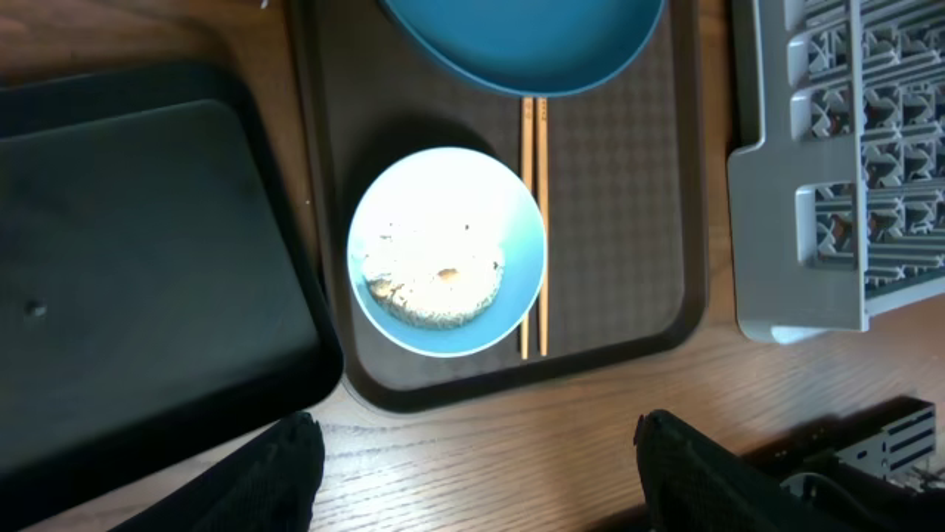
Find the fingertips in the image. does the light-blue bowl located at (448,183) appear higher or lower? higher
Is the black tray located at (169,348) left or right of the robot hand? left
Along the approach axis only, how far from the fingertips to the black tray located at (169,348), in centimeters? 15.0
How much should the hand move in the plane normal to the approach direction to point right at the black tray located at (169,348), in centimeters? left 17.3, then down 8.7
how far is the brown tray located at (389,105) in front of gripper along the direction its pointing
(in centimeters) 24.8
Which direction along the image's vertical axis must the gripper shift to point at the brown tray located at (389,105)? up
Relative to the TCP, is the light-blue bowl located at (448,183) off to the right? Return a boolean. false
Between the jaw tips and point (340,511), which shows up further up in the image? the jaw tips
